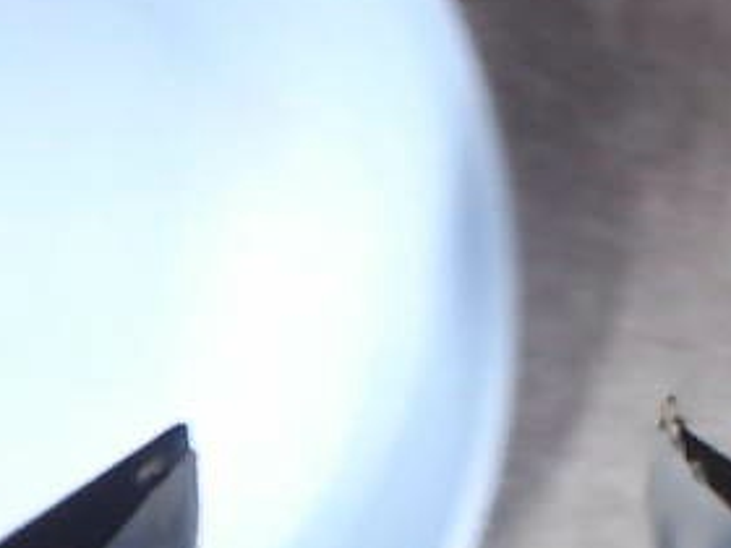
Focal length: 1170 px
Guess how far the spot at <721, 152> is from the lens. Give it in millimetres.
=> roughly 165 mm
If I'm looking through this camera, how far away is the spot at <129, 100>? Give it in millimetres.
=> roughly 193 mm
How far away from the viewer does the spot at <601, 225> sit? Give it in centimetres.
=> roughly 17.2 cm
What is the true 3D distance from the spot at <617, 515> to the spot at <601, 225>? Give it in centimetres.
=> roughly 4.4 cm
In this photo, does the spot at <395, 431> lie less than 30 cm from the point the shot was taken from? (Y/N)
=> Y
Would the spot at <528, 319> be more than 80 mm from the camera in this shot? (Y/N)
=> Y
